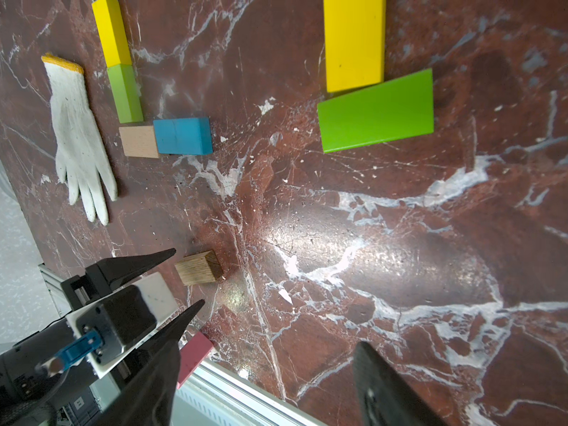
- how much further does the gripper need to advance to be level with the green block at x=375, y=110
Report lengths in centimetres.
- 8.5 centimetres
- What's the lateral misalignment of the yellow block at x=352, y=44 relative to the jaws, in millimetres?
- 47 millimetres to the right
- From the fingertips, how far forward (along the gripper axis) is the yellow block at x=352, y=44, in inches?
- 3.8 inches
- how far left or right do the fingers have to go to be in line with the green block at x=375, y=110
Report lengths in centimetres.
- 6.1 centimetres to the right
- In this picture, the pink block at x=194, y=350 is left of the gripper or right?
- Left
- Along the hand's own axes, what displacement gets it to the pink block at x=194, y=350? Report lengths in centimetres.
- 9.6 centimetres to the left, 20.5 centimetres down, 14.6 centimetres forward
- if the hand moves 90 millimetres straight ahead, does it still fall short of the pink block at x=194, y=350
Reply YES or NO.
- YES
